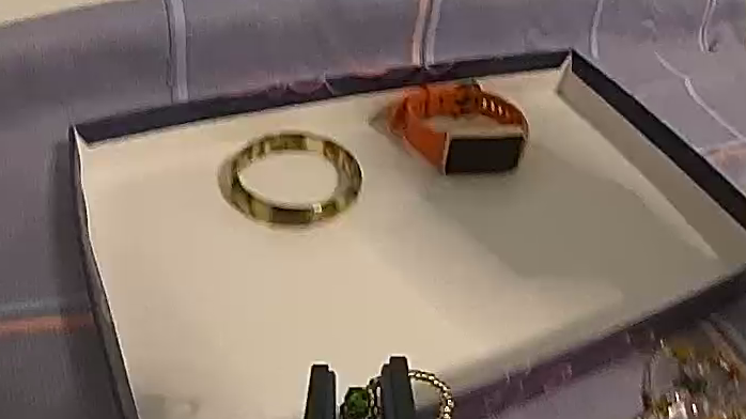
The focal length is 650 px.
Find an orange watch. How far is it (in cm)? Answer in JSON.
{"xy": [453, 151], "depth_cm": 31.7}
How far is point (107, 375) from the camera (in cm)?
22.1
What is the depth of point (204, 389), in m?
0.223
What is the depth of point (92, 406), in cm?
21.1
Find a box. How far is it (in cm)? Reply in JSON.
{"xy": [507, 281], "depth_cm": 27.7}
